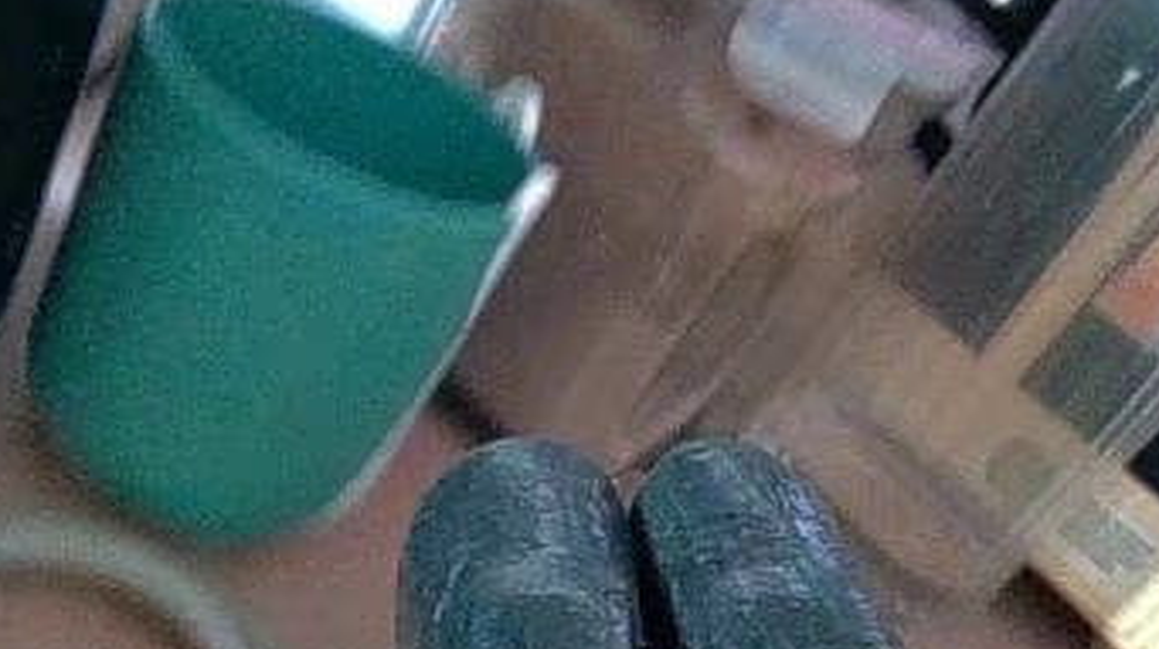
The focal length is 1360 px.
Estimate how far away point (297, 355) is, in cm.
24.6
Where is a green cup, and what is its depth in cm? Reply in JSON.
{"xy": [300, 219], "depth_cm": 22.8}
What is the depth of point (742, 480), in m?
0.087
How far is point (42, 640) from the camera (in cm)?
23.9
